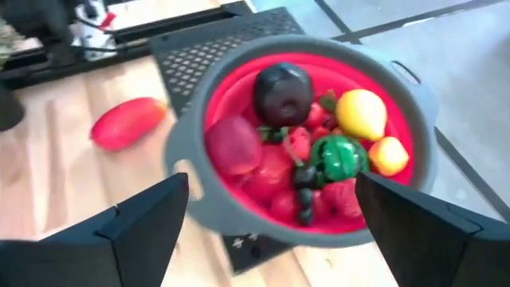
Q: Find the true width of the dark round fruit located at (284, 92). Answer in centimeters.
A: 5.0 cm
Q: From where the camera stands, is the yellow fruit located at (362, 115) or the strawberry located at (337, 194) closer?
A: The strawberry
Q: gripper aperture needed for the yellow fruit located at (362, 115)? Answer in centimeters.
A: 4.5 cm
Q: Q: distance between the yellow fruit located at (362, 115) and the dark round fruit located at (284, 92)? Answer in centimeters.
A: 7.8 cm
